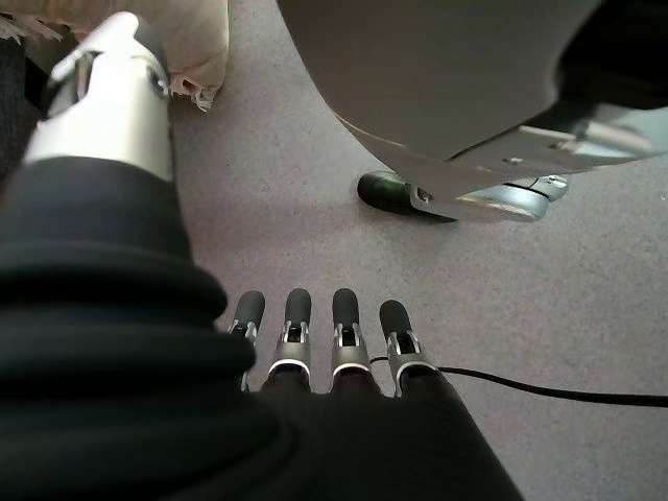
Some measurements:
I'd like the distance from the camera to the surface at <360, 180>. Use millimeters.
Around 575 millimeters.
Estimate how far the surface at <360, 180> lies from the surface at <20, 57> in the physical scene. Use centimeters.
Approximately 53.8 centimeters.
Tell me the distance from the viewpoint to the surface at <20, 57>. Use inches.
Looks like 19.0 inches.
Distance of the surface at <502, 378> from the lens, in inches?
Roughly 21.6 inches from the viewpoint.
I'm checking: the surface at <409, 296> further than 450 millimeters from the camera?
Yep
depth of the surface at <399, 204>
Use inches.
Maybe 22.0 inches.
